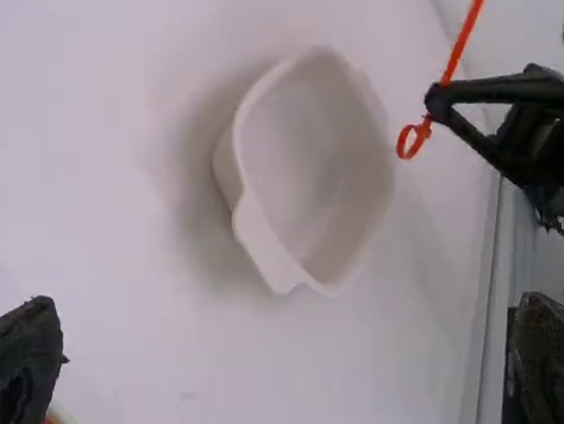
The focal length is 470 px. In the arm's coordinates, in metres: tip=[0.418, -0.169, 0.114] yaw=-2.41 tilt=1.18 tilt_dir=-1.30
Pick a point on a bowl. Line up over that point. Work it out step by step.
Bowl: pixel (306, 170)
Spot straight below the gripper: (15, 365)
Error right in the image ≈ 0.182 m
Error up in the image ≈ 0.155 m
Image right, in the arm's axes = (cos(yaw), sin(yaw)) = (cos(-2.41), sin(-2.41)) = (-0.744, -0.668)
Image up, in the arm's axes = (-sin(yaw), cos(yaw)) = (0.668, -0.744)
Move = error right × image right + error up × image up = 0.182 × (-0.744, -0.668) + 0.155 × (0.668, -0.744) = (-0.032, -0.237) m
Target = tip + move = (0.418, -0.169) + (-0.032, -0.237) = (0.386, -0.406) m
Length of the move = √((-0.032)² + (-0.237)²) = 0.239 m
Lined up before the move (within 0.02 m)? 0.239 ≥ 0.02, so no
